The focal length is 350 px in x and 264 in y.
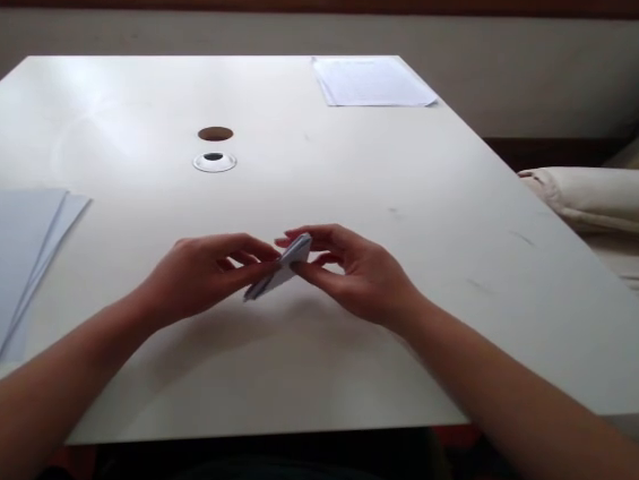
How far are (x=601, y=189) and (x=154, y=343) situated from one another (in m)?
1.137

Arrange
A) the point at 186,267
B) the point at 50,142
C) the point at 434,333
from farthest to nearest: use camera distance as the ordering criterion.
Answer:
the point at 50,142 > the point at 434,333 > the point at 186,267

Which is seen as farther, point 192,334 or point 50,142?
point 50,142

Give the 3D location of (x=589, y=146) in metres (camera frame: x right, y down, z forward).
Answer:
(1.480, -0.695, 2.304)

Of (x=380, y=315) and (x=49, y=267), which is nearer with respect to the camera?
(x=380, y=315)

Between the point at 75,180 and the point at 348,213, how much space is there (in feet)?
1.285

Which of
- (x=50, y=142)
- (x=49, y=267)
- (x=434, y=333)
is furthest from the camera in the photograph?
(x=50, y=142)

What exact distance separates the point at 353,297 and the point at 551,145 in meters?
2.419

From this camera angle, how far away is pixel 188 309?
0.269m

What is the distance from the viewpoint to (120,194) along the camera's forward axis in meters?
0.447

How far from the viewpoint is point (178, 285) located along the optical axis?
0.262 m

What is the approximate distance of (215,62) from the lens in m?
0.811

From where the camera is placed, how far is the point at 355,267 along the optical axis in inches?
11.98

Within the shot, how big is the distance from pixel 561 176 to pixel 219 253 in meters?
1.061

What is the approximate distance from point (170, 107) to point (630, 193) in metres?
1.114

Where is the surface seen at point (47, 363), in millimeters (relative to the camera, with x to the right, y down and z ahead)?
(-193, 117, 219)

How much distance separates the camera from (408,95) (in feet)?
2.486

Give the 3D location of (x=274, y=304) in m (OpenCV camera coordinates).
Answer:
(-0.048, 0.088, 0.356)

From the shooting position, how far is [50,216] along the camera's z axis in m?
0.396

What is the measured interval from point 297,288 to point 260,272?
8.6cm

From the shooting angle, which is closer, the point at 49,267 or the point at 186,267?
the point at 186,267

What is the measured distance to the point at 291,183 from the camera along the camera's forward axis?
0.509 meters

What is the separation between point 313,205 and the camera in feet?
1.575
